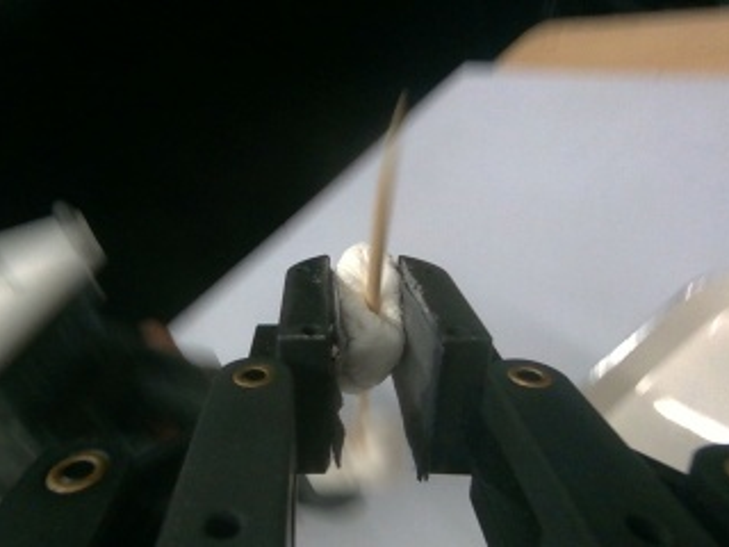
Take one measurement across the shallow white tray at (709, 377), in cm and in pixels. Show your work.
Real span ≈ 7.2 cm
Edge pixels: (689, 286), (689, 461)
Span in pixels = 461 - 286 = 175 px
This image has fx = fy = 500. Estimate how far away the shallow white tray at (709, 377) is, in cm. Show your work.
Depth = focal length · real span / span in pixels = 500 · 7.2 / 175 = 20.6 cm
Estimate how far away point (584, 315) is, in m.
0.249
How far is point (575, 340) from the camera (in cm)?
24.3
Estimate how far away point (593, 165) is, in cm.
31.2
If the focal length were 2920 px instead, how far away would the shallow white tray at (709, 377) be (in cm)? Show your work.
Depth = focal length · real span / span in pixels = 2920 · 7.2 / 175 = 120.1 cm
